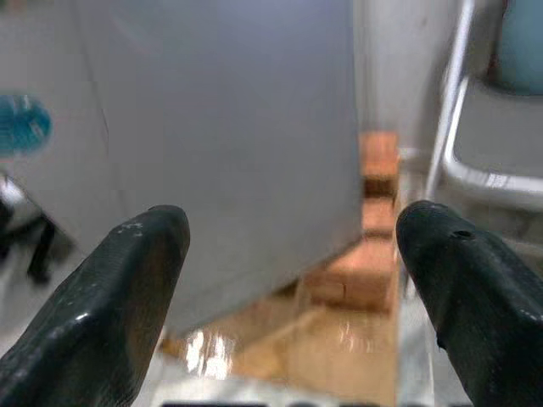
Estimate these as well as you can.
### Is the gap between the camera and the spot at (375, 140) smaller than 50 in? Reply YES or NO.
YES.

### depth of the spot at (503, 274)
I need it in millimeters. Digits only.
64

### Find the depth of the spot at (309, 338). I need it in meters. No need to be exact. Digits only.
0.83

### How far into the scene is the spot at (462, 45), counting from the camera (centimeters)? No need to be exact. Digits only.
69

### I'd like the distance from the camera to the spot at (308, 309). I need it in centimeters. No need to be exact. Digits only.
88

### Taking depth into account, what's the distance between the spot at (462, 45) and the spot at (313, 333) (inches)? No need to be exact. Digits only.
28

